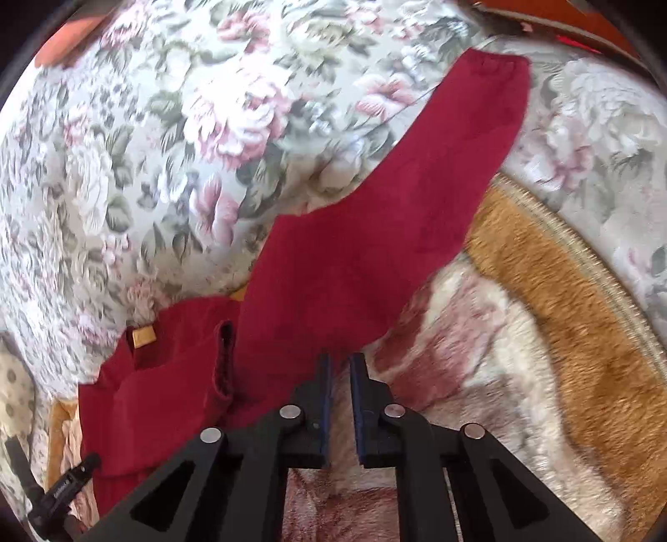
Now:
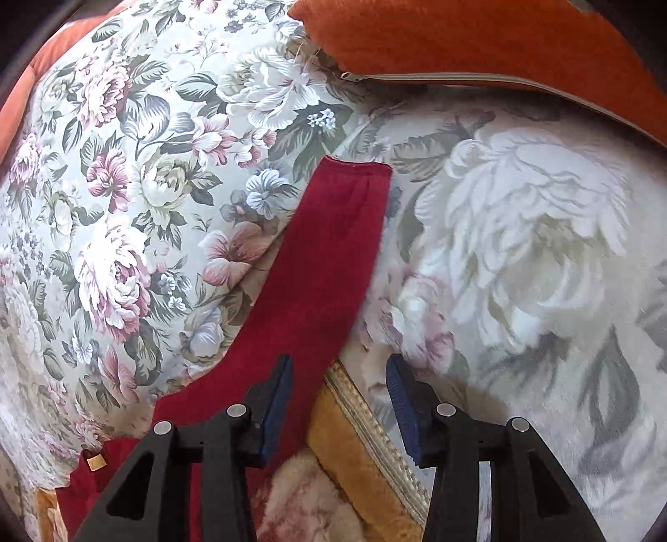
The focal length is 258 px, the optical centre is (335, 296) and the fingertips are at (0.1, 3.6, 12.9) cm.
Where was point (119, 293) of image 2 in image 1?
[245, 119]
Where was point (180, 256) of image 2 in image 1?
[332, 88]
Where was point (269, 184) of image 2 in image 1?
[420, 55]
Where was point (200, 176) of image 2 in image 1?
[358, 36]
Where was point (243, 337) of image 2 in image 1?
[382, 172]
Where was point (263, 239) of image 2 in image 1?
[414, 92]
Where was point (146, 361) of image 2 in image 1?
[263, 186]
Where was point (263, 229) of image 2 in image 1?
[415, 84]
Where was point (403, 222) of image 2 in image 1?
[543, 90]
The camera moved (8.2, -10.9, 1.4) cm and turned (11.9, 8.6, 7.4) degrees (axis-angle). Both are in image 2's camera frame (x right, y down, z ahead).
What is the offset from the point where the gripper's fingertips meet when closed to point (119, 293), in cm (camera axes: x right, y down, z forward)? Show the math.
Same point in image 1: (245, 119)
Lens distortion: too large to triangulate
Estimated depth: about 18.9 cm
Right of the camera: about -21.5 cm
Down from the camera: about -0.3 cm
Offset = (right, down, depth) - fingertips = (-21.5, -0.3, 18.9) - (0.1, 3.6, 12.9) = (-21.6, -3.9, 6.0) cm
If I closed now, would that point be between the fingertips? no
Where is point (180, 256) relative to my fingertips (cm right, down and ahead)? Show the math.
Same point in image 1: (332, 88)
Lens distortion: too large to triangulate
Estimated depth: about 19.5 cm
Right of the camera: about -13.7 cm
Down from the camera: about -3.5 cm
Offset = (right, down, depth) - fingertips = (-13.7, -3.5, 19.5) - (0.1, 3.6, 12.9) = (-13.8, -7.1, 6.6) cm
If I closed now, would that point be between the fingertips? no
